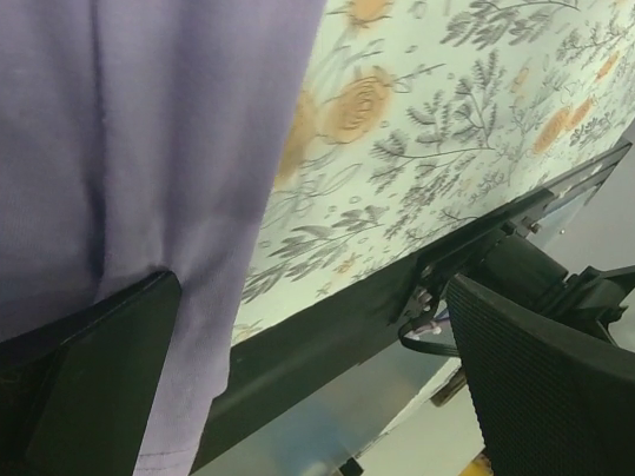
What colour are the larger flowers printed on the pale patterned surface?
The larger printed flowers are a soft orange.
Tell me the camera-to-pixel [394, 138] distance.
190 mm.
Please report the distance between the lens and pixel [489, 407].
114 mm.
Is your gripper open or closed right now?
It is open.
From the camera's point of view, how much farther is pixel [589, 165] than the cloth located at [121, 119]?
369 mm.
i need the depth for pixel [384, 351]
406 mm.
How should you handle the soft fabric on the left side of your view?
Pinch it gently by an edge and lift slowly so that it doesn't bunch up or snag.
